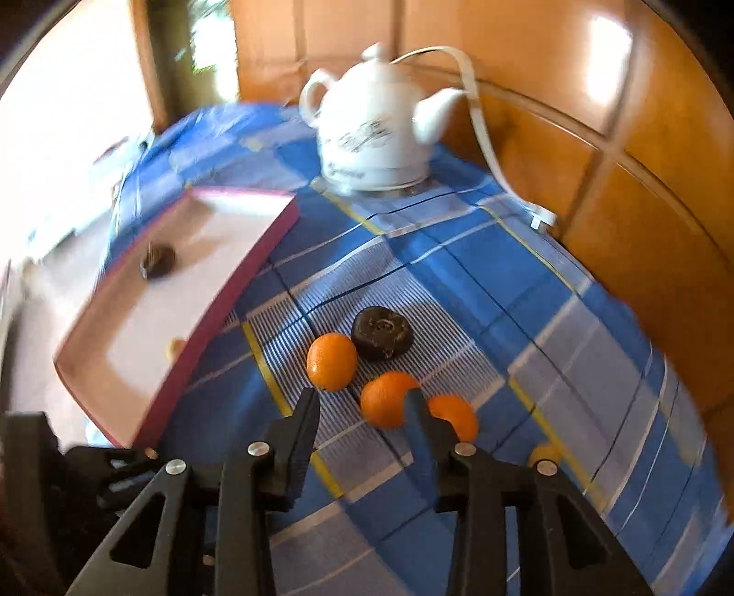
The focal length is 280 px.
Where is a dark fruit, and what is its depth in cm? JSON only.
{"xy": [380, 332], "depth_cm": 20.0}
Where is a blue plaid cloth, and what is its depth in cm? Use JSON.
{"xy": [516, 329], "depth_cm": 22.9}
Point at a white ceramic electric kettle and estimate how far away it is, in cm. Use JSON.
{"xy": [378, 129], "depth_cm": 25.6}
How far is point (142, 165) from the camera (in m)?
0.503
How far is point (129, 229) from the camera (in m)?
0.309
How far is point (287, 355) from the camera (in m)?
0.206
